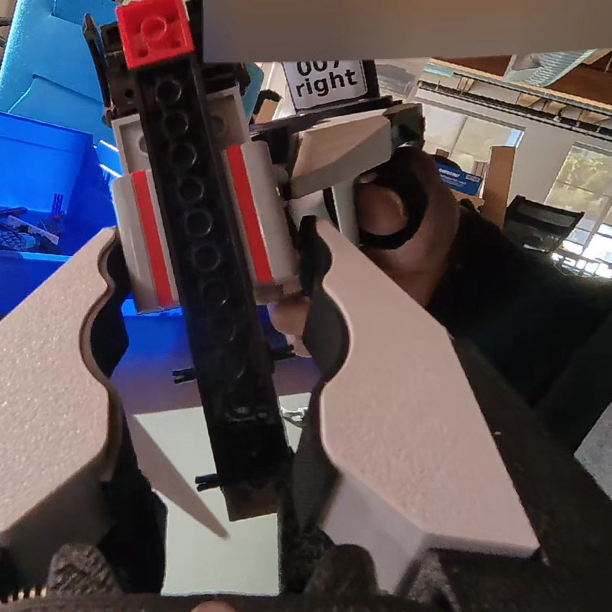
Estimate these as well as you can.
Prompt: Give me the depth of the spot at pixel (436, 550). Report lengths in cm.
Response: 6.7cm

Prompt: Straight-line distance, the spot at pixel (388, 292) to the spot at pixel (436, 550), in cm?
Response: 5.3cm

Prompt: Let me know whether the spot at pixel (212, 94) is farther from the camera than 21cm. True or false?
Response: false

